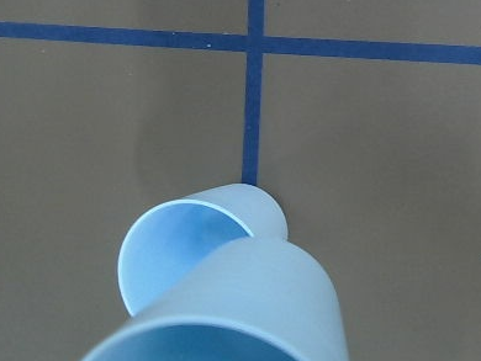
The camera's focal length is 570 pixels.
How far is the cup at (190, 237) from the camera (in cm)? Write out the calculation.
True span ≈ 9.4 cm
Edges: (117, 274), (271, 197)
Span in pixels = √((271 − 117)² + (274 − 197)²) = 172 px
Distance = focal length × true span ÷ span in pixels = 570 × 9.4 ÷ 172 = 31.2 cm
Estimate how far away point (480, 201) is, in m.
0.32
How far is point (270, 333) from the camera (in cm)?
13.2
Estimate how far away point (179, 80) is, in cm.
34.7
